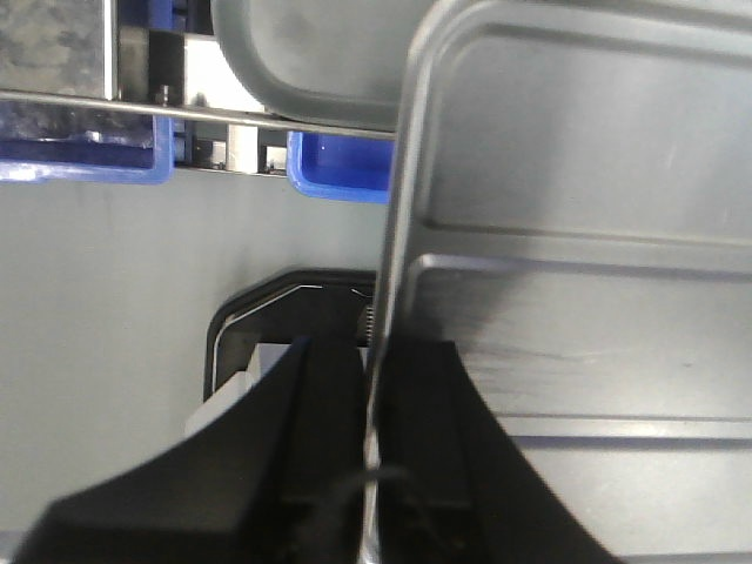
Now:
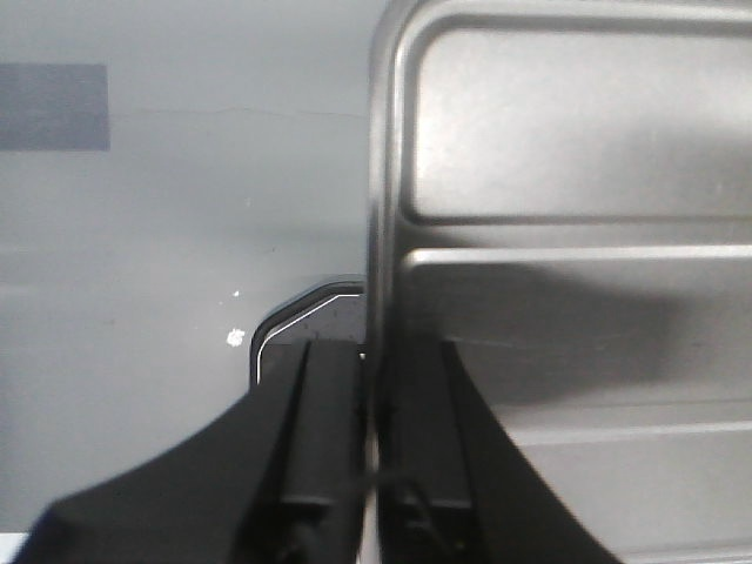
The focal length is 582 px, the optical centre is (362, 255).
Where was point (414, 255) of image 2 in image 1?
[423, 259]
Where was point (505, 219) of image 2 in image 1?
[511, 228]
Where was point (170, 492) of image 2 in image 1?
on the gripper
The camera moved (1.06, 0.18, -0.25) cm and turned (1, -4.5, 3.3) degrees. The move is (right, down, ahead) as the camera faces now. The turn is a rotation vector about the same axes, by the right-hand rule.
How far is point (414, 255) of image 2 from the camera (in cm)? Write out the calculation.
In image 1: (423, 259)
Lens distortion: small
Corrected for the turn = (423, 259) rotated by (-1, 4.5, -3.3) degrees = (470, 264)
Parallax in x = 470 − 414 = 56 px
Pixels from centre = 470 − 362 = 108 px
Depth = (focal length × move right − pixels from centre × move ahead) / parallax = (582 × 1.06 − 108 × (-0.25)) / 56 = (616.92 − (-27)) / 56 = 643.92 / 56 = 11.5 cm
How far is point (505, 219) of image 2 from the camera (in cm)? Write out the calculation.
In image 1: (511, 228)
Lens distortion: small
Corrected for the turn = (511, 228) rotated by (-1, 4.5, -3.3) degrees = (559, 228)
Parallax in x = 559 − 505 = 54 px
Pixels from centre = 559 − 362 = 197 px
Depth = (focal length × move right − pixels from centre × move ahead) / parallax = (582 × 1.06 − 197 × (-0.25)) / 54 = (616.92 − (-49.25)) / 54 = 666.17 / 54 = 12.3 cm
